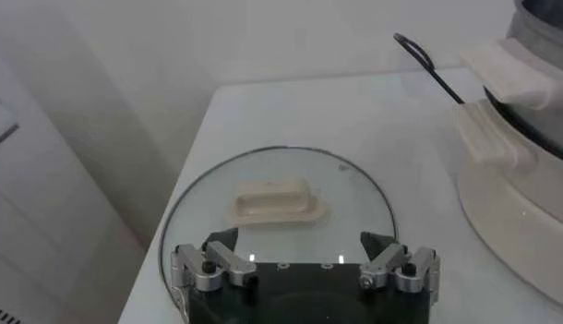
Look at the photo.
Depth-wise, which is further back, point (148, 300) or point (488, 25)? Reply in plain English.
Of the pair point (148, 300) and point (488, 25), the one farther out is point (488, 25).
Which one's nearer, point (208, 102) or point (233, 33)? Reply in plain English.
When point (208, 102) and point (233, 33) are compared by distance to the camera, the closer is point (233, 33).
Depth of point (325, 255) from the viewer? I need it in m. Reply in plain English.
Point (325, 255) sits 0.325 meters from the camera.
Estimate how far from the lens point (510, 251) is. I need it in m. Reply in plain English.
From the viewpoint of this photo, point (510, 251) is 0.275 meters away.
